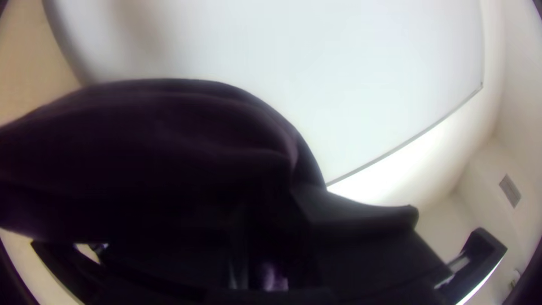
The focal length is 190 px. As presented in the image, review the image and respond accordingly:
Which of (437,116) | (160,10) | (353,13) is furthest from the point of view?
(437,116)

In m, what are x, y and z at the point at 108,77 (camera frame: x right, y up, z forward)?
(-0.427, 0.136, 0.360)

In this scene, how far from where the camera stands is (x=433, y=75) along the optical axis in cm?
44.6

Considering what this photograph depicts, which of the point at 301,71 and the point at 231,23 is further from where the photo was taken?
the point at 301,71

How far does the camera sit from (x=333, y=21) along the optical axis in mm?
354

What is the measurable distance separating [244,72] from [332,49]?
7.98 inches

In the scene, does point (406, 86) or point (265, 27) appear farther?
point (406, 86)

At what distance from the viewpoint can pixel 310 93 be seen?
0.45m

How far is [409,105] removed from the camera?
498mm

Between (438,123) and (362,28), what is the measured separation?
0.54 metres

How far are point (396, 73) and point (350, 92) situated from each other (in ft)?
0.50

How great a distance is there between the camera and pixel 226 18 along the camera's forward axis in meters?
0.34

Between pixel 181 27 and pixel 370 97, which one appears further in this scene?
pixel 370 97

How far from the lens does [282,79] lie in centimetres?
42.5

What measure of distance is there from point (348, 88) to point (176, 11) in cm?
43.7

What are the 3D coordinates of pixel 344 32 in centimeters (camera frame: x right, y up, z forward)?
(16.2, 21.5, 37.0)

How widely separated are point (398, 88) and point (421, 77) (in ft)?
0.34

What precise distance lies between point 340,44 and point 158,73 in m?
0.42

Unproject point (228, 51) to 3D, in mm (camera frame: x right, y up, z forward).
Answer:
(-90, 165, 378)

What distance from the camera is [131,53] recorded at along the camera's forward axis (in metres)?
0.34

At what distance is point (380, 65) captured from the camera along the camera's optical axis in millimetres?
420

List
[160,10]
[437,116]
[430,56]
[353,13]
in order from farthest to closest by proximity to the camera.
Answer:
[437,116] → [430,56] → [353,13] → [160,10]

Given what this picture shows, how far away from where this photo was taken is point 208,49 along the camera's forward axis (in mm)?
372
